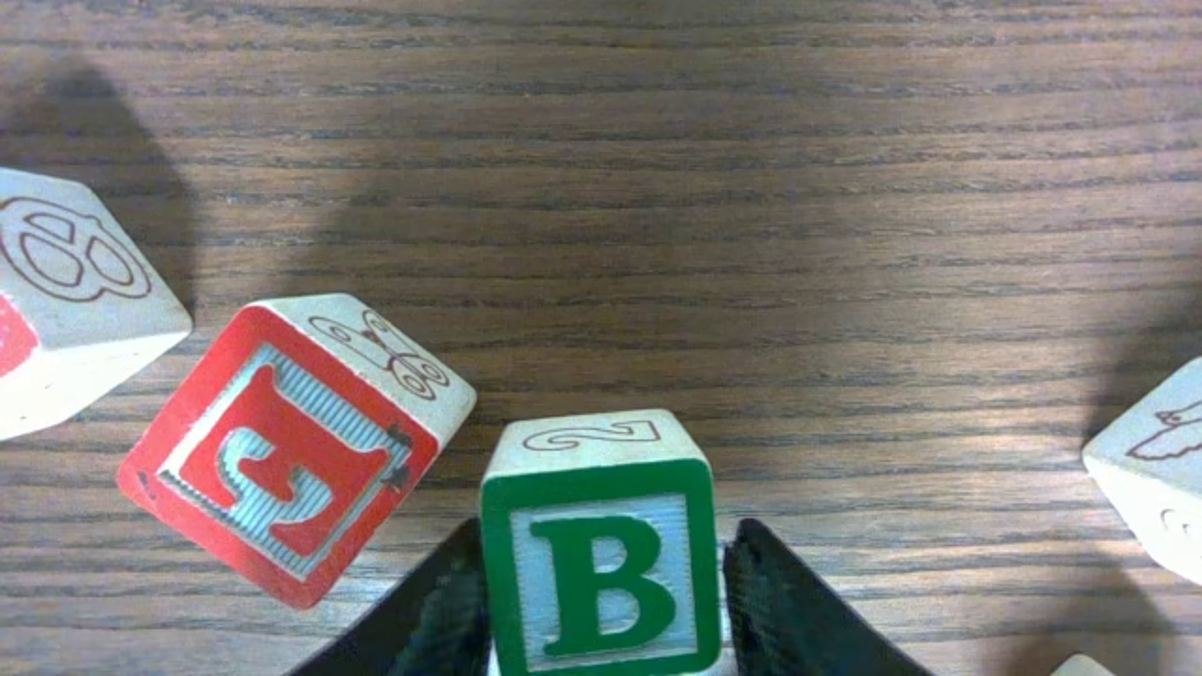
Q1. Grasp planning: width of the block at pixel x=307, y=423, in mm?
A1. 29 millimetres

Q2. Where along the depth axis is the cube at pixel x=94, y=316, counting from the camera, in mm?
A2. 81 millimetres

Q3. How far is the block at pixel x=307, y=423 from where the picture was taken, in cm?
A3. 7.4 centimetres

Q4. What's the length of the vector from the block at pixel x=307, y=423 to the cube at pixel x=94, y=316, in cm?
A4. 3.6 centimetres

